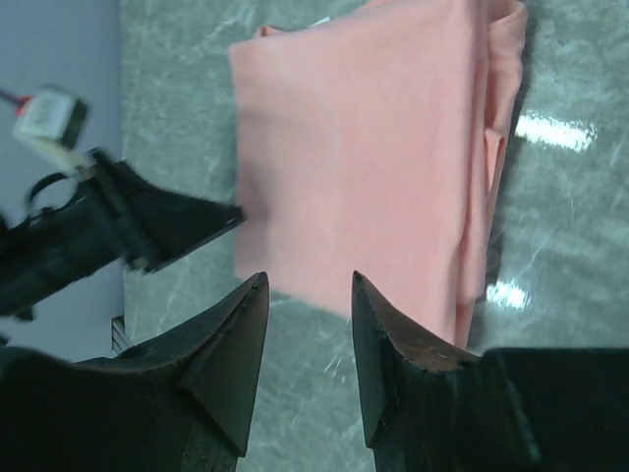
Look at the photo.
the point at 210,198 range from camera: 457 millimeters
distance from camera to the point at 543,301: 224 millimeters
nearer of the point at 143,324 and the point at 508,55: the point at 508,55
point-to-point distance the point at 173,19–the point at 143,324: 482 millimeters
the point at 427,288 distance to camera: 244 millimeters
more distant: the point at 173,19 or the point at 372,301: the point at 173,19
